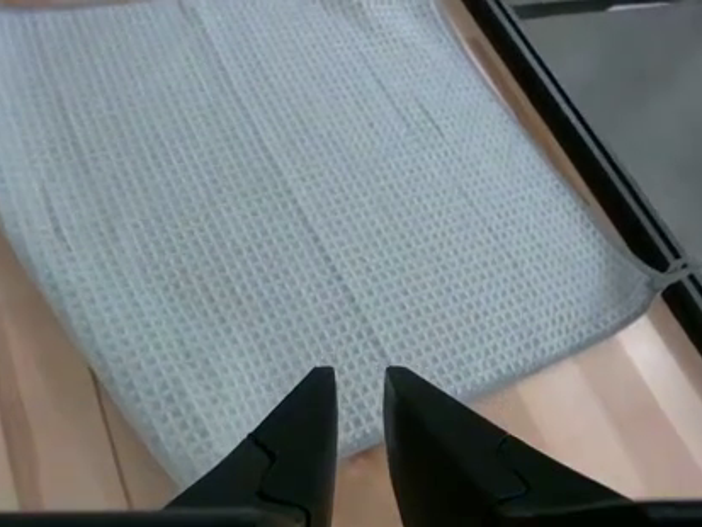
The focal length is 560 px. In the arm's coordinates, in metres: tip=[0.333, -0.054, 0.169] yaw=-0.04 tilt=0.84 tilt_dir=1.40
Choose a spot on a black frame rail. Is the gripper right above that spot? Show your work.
Black frame rail: at (628, 203)
Where the gripper would land: (281, 510)
Gap right in the picture ~ 0.236 m
Gap up in the picture ~ 0.209 m
Picture right, in the arm's axes = (cos(yaw), sin(yaw)) = (cos(-0.04), sin(-0.04)) = (0.999, -0.040)
Picture up, in the arm's axes = (-sin(yaw), cos(yaw)) = (0.040, 0.999)
Move = gap right * picture right + gap up * picture up = 0.236 * (0.999, -0.040) + 0.209 * (0.040, 0.999) = (0.244, 0.199) m
Goal = tip + move = (0.333, -0.054) + (0.244, 0.199) = (0.577, 0.145) m
Distance to move = sqrt(0.244**2 + 0.199**2) = 0.315 m
Lined up (within 0.02 m)? 0.315 >= 0.02, so no
